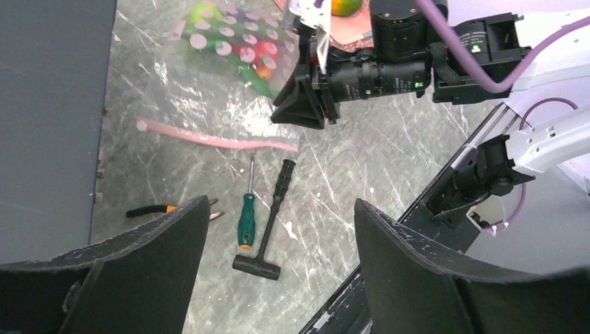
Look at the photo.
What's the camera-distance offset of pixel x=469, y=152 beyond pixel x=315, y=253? The depth of pixel x=469, y=152 exceeds that of pixel x=315, y=253 by 0.156m.
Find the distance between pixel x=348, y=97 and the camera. The camera is separated from pixel x=348, y=97 by 0.358m.
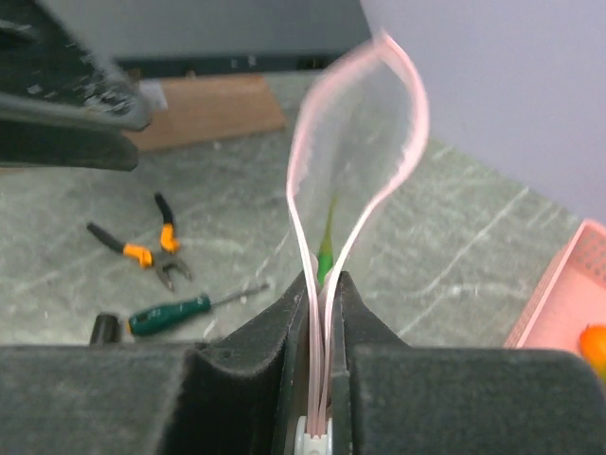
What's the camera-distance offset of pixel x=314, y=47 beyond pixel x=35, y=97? The depth of pixel x=314, y=47 exceeds that of pixel x=35, y=97 by 0.299m.
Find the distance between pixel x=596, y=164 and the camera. The camera is separated from pixel x=596, y=164 by 0.595m.
